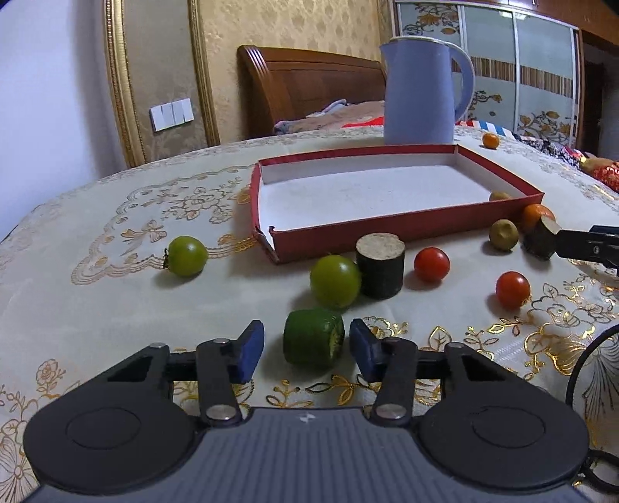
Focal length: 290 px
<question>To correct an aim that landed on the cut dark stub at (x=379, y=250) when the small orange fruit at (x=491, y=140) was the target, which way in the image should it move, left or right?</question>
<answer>right</answer>
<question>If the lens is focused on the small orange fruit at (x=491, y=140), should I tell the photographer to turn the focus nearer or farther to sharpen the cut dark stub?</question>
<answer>nearer</answer>
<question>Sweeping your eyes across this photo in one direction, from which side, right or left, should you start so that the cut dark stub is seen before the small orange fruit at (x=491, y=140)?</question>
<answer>left</answer>
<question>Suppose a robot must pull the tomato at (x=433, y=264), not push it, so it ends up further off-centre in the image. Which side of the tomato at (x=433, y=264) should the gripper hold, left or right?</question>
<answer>right</answer>
